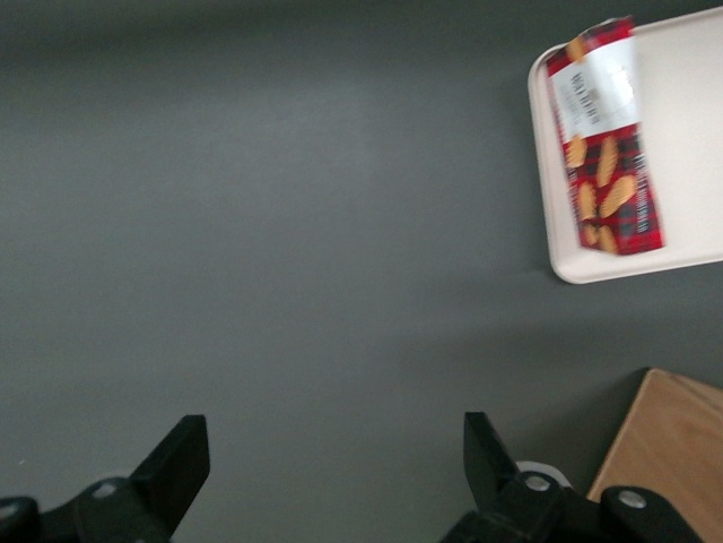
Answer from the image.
farther from camera: the spot at column 153, row 333 or the tray @ column 689, row 102?
(A) the tray @ column 689, row 102
(B) the spot at column 153, row 333
(B) the spot at column 153, row 333
Tell me the distance between the camera and the spot at column 333, row 321.
(A) 0.18 m
(B) 0.27 m
(C) 0.39 m
(D) 0.56 m
(D) 0.56 m
At what distance from the camera does the spot at column 132, row 386 appear?
(A) 1.29 m
(B) 0.29 m
(C) 0.61 m
(C) 0.61 m
What distance is the spot at column 376, row 411 from the camera at?
(A) 0.23 m
(B) 0.58 m
(C) 0.36 m
(D) 0.14 m
(B) 0.58 m
Let me know the depth of the spot at column 318, row 98.
(A) 0.30 m
(B) 0.88 m
(C) 1.52 m
(D) 0.51 m
(D) 0.51 m
Can you measure the tray @ column 689, row 102 to the spot at column 508, row 396?
(A) 0.39 m
(B) 0.28 m
(A) 0.39 m
